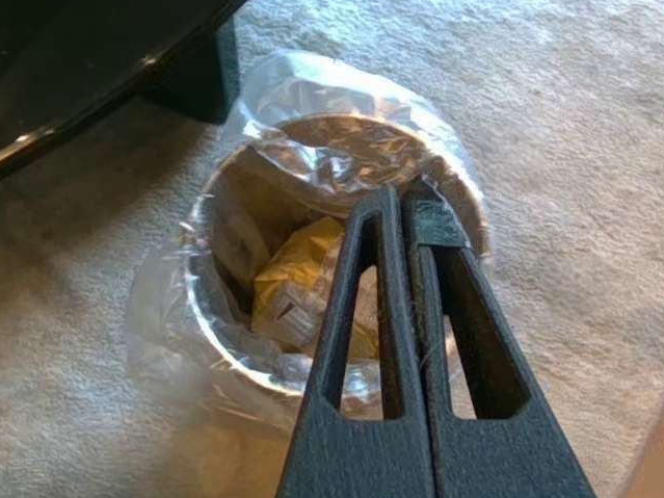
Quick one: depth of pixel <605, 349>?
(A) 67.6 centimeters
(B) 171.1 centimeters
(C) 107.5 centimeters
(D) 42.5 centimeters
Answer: (A)
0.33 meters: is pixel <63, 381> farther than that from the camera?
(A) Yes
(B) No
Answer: (A)
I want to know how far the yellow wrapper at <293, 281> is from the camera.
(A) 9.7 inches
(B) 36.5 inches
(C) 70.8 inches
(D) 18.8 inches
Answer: (D)
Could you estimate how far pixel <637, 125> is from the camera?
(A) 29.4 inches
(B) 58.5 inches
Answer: (A)
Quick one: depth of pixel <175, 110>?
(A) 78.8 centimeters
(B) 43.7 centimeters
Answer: (A)
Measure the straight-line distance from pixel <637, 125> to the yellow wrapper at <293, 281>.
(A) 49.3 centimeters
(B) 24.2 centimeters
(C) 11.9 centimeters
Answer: (A)
